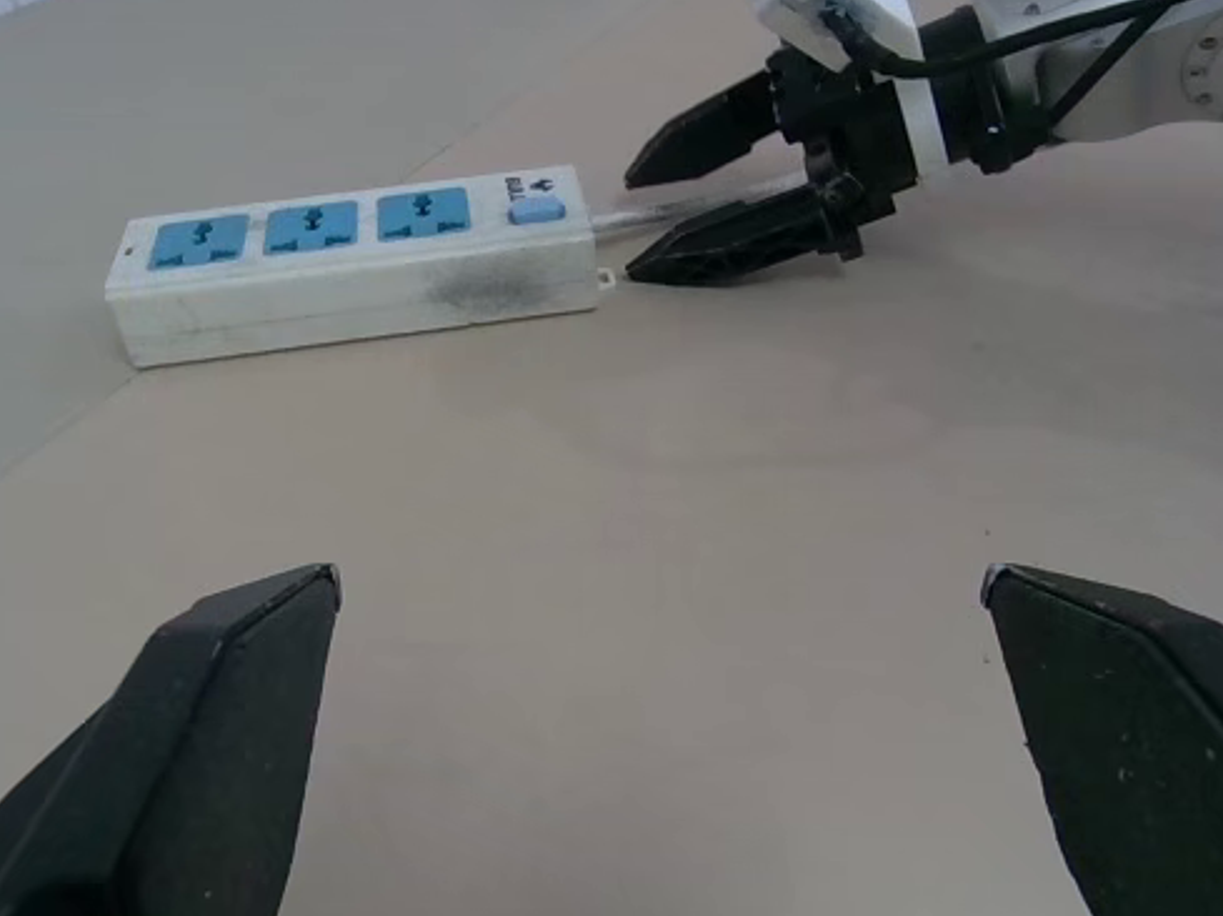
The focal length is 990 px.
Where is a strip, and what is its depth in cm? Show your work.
Location: (356, 261)
Edge pixels: (105, 298), (594, 235)
Span in the image = sqrt((594 - 105)^2 + (298 - 235)^2) = 493 px
Real span: about 17.1 cm
Distance = focal length * real span / span in the image = 990 * 17.1 / 493 = 34.3 cm
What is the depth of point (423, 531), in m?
0.290
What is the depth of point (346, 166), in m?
0.442
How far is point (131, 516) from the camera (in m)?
0.300
